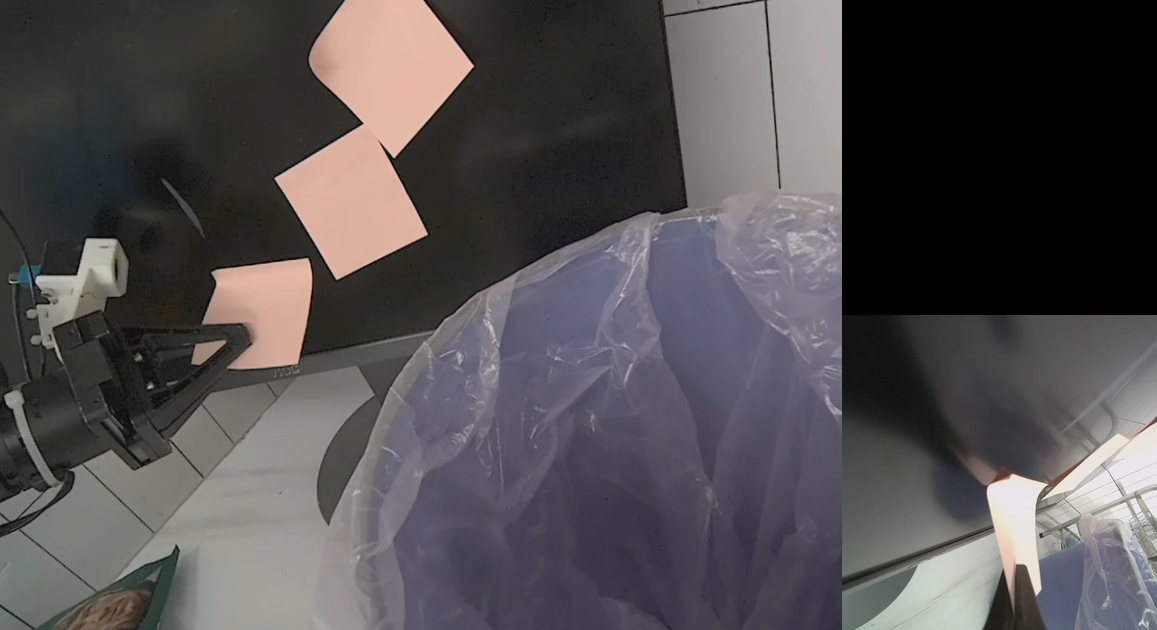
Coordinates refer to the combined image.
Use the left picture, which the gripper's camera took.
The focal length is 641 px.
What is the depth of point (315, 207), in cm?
43.1
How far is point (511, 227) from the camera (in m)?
0.421
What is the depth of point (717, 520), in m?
0.376
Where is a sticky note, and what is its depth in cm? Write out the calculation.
Position in the image: (265, 307)
Opposite edges: (204, 319), (309, 312)
Apparent span = √((309 - 204)² + (319 - 312)²) = 105 px
Real span ≈ 7.3 cm
Distance = focal length · real span / apparent span = 641 · 7.3 / 105 = 44.6 cm
